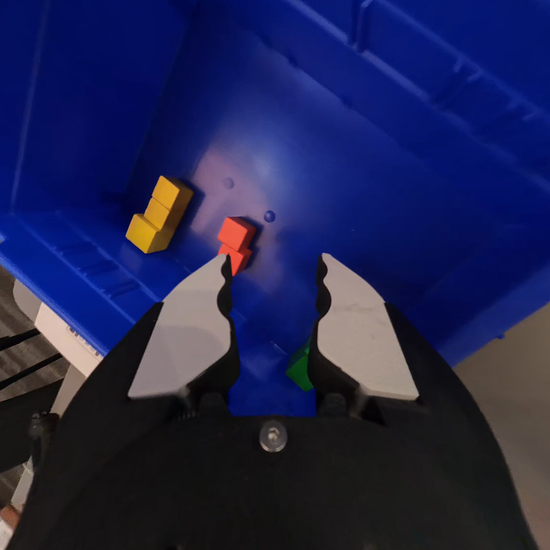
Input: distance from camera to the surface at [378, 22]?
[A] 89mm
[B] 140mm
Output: A
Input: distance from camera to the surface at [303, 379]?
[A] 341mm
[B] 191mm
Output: B
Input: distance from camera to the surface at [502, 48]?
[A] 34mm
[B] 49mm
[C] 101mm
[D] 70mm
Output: D
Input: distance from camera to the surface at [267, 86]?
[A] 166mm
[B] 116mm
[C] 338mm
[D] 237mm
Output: A
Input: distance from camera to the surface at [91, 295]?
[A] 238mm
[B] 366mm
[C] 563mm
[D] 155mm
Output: D
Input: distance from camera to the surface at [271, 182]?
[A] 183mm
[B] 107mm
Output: A
